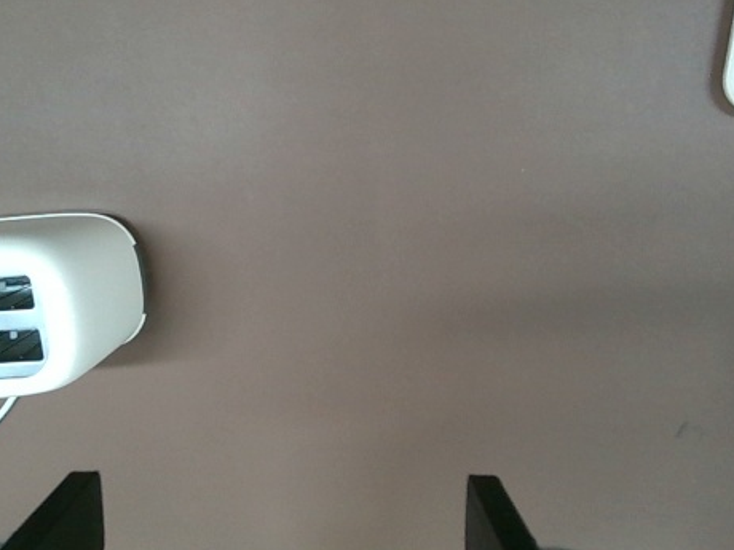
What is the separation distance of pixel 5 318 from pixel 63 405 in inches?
7.54

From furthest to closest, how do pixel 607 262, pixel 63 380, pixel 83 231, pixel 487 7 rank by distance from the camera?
pixel 607 262 > pixel 487 7 > pixel 83 231 > pixel 63 380

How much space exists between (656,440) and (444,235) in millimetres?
309

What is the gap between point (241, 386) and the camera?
2.068ft

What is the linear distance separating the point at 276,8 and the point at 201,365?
0.354 meters

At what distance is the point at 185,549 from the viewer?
0.665 metres

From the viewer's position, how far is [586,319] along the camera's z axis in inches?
24.62

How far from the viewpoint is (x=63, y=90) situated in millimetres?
567

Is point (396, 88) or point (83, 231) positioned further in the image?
point (396, 88)

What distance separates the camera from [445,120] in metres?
0.583

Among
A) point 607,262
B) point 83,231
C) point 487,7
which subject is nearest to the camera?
point 83,231

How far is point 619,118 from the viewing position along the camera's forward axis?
1.928ft

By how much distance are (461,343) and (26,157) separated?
0.467 m

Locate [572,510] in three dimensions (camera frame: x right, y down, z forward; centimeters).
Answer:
(21.6, 25.0, 66.6)

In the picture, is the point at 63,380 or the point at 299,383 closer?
the point at 63,380

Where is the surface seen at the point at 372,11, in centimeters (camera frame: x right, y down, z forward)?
(0.4, -23.9, 56.2)

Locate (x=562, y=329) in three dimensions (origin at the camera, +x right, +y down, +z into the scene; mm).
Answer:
(192, 54, 627)

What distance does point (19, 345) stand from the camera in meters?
0.501

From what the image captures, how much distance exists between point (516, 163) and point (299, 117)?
0.685 feet

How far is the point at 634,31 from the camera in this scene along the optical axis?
57.2 cm

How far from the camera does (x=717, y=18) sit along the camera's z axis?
572 millimetres

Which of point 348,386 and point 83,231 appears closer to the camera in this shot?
point 83,231

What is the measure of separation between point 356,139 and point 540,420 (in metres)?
0.339
